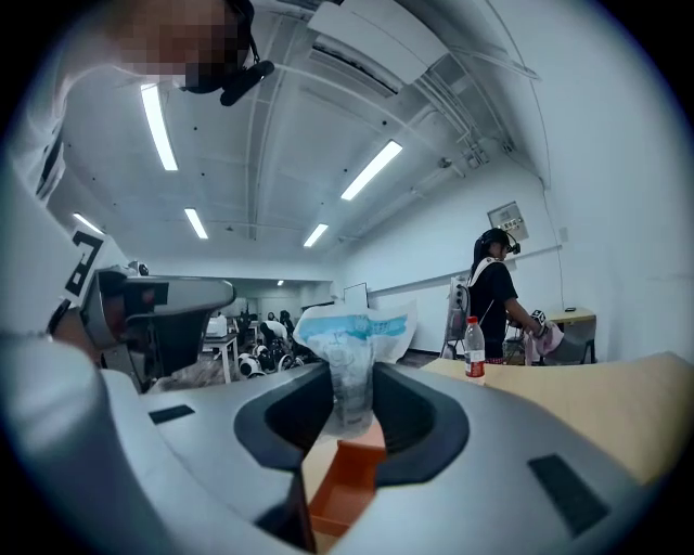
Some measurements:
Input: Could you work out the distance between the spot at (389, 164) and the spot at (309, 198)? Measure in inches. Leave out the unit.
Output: 71.0
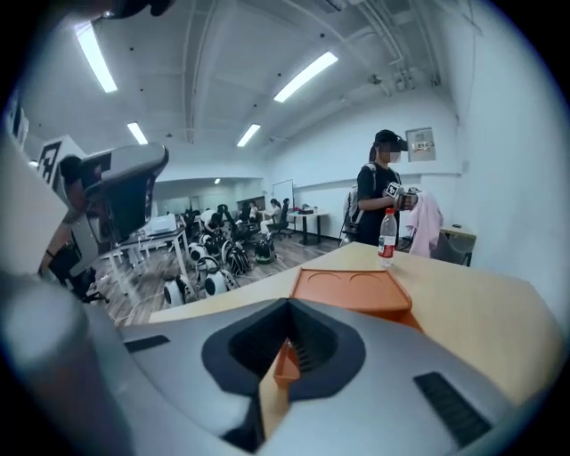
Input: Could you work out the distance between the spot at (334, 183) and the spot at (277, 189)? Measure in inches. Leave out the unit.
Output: 78.1
